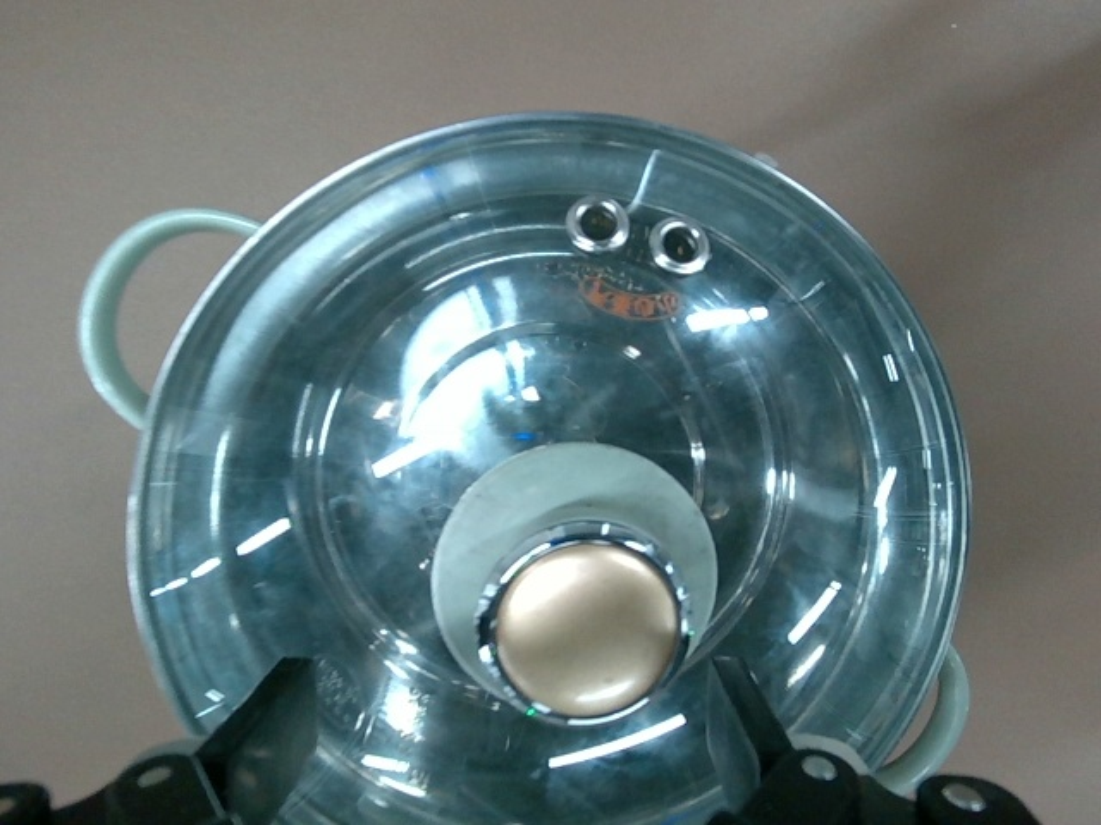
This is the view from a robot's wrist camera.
### Looking at the picture, what's the actual width of the round metal knob at (580, 628)? A rough figure will do. Say it as you would aloud.
four centimetres

